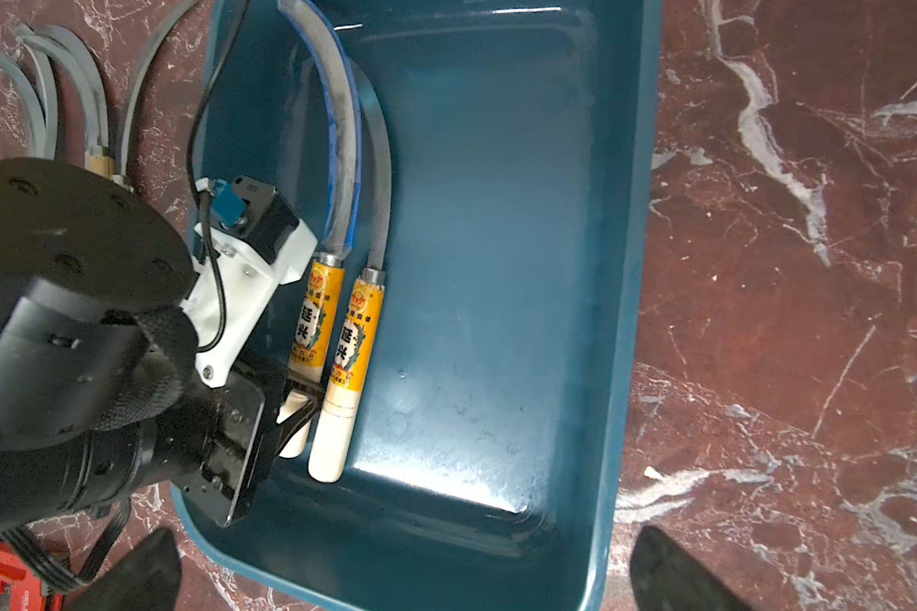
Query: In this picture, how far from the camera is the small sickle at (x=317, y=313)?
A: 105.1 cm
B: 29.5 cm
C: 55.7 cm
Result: B
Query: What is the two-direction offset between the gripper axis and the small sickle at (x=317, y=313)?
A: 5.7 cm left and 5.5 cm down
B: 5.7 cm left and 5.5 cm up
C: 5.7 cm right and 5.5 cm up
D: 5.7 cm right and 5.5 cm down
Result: A
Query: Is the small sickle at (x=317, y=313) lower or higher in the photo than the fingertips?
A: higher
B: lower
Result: A
